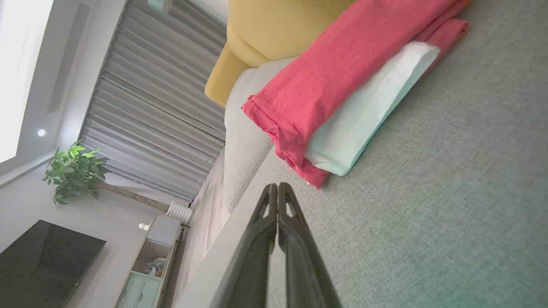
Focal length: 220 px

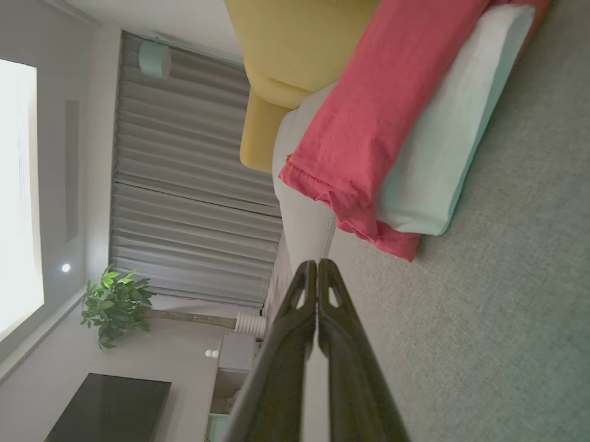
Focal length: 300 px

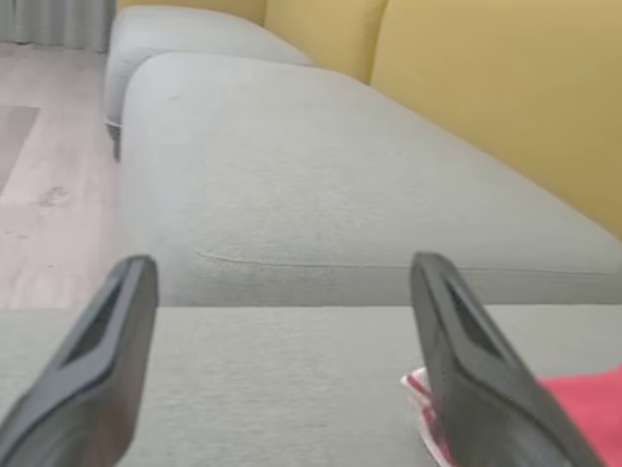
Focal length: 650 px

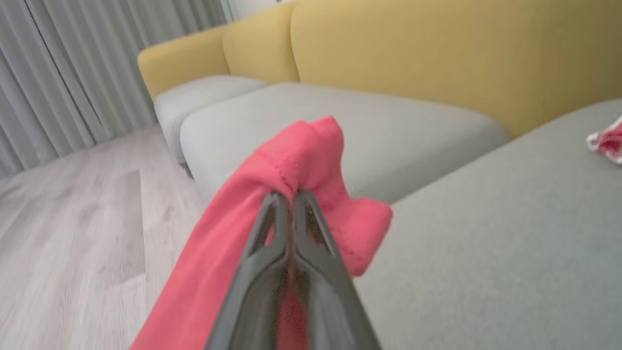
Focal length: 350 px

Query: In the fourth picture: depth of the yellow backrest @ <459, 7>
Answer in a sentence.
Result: The camera is separated from the yellow backrest @ <459, 7> by 0.74 m.
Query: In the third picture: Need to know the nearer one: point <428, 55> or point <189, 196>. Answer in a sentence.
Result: Looking at point <428, 55> and point <189, 196>, the camera sits closer to point <189, 196>.
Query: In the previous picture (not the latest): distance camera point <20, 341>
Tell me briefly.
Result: In camera coordinates, point <20, 341> has a depth of 0.34 m.
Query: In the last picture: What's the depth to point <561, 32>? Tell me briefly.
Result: The distance from the camera to point <561, 32> is 0.64 m.
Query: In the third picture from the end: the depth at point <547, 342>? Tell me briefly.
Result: Point <547, 342> has a depth from the camera of 0.11 m.
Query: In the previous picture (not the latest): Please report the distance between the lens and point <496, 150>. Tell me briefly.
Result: The distance from the camera to point <496, 150> is 1.10 m.
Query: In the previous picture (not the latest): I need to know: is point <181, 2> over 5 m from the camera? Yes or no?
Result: No
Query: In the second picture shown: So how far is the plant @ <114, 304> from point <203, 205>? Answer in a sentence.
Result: A straight line from the plant @ <114, 304> to point <203, 205> would be 1.43 m long.
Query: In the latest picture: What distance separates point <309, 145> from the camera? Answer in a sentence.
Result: As far as I can tell, point <309, 145> is 0.11 m from the camera.
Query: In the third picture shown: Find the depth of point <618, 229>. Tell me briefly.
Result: Point <618, 229> appears at a camera distance of 0.83 m.
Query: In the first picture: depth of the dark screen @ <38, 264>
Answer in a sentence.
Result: As far as I can tell, the dark screen @ <38, 264> is 1.84 m from the camera.
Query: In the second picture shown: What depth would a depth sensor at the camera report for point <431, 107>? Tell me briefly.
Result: Point <431, 107> lies at roughly 0.17 m from the camera.
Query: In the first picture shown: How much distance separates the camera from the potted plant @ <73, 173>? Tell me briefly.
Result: The camera depth at the potted plant @ <73, 173> is 2.68 m.
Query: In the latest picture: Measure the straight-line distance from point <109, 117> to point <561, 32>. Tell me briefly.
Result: The 3D distance between point <109, 117> and point <561, 32> comes to 3.41 m.
